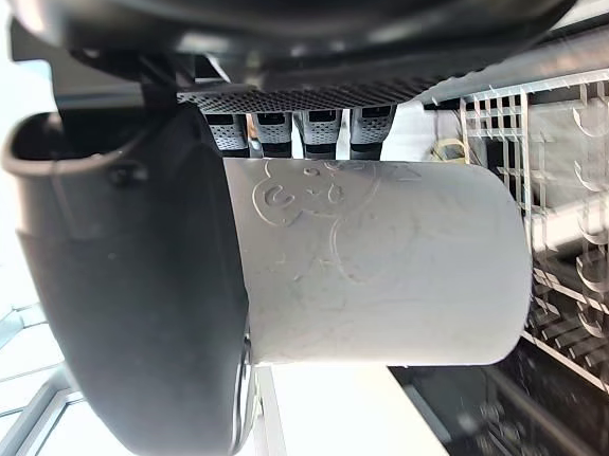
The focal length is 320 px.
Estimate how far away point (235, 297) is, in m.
0.068
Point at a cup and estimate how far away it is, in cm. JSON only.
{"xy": [371, 267], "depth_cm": 8.7}
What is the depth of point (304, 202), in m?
0.092
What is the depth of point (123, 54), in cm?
4.9
